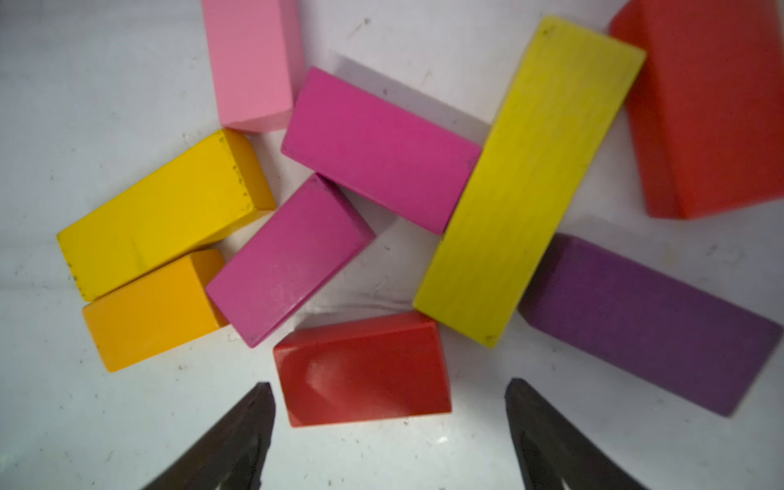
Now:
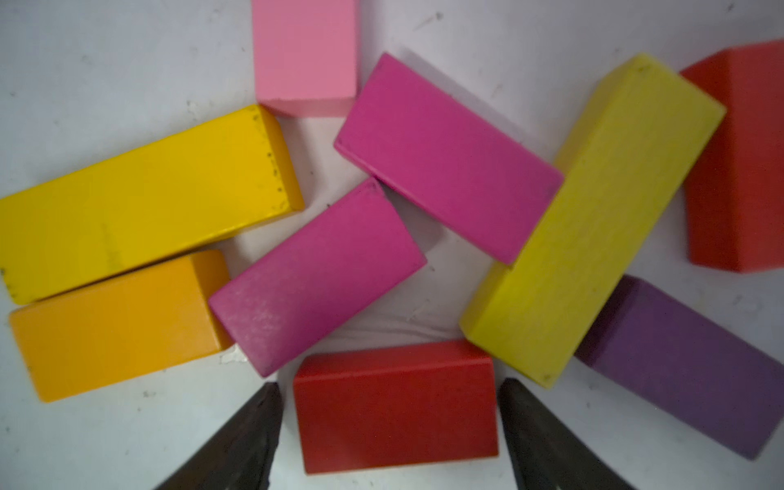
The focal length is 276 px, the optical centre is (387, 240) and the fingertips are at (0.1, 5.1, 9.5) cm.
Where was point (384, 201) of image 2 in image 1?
[325, 193]
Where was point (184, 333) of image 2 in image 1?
[193, 316]
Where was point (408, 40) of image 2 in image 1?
[343, 48]
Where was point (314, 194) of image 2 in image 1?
[281, 194]
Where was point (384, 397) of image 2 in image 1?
[347, 361]
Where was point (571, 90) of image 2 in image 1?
[498, 63]
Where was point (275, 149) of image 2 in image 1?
[239, 162]
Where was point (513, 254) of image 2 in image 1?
[442, 225]
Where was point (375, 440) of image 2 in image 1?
[345, 398]
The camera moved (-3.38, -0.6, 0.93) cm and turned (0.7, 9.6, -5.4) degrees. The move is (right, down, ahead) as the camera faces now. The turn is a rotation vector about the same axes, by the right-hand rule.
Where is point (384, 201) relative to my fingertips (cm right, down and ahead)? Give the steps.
In image 1: (325, 193)
Lens distortion: small
Without the rotation = (325, 193) rotated by (-0.7, -9.6, 5.4) degrees = (279, 186)
Shift in x = 279 − 384 = -105 px
Pixels from centre = 279 − 387 = -108 px
Depth = (focal length × move right − pixels from centre × move ahead) / shift = (276 × (-3.38) − (-108) × 0.93) / (-105) = (-932.88 − (-100.44)) / (-105) = -832.44 / (-105) = 7.9 cm
Right of the camera = (x − centre x) × depth / focal length = (384 − 387) × 7.9 / 276 = -0.1 cm
Down from the camera = (y − centre y) × depth / focal length = (201 − 240) × 7.9 / 276 = -1.1 cm
Offset = (right, down, depth) − fingertips = (-0.1, -1.1, 7.9) − (0.1, 5.1, 9.5) = (-0.2, -6.2, -1.6) cm
Between the fingers? no
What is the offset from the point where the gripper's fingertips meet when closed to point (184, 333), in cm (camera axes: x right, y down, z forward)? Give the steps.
In image 1: (193, 316)
Lens distortion: small
Without the rotation = (193, 316) rotated by (-0.7, -9.6, 5.4) degrees = (105, 308)
Shift in x = 105 − 184 = -79 px
Pixels from centre = 105 − 387 = -282 px
Depth = (focal length × move right − pixels from centre × move ahead) / shift = (276 × (-3.38) − (-282) × 0.93) / (-79) = (-932.88 − (-262.26)) / (-79) = -670.62 / (-79) = 8.5 cm
Right of the camera ≈ -6.3 cm
Down from the camera ≈ 2.7 cm
Offset = (right, down, depth) − fingertips = (-6.3, 2.7, 8.5) − (0.1, 5.1, 9.5) = (-6.4, -2.4, -1.0) cm
Between the fingers? no
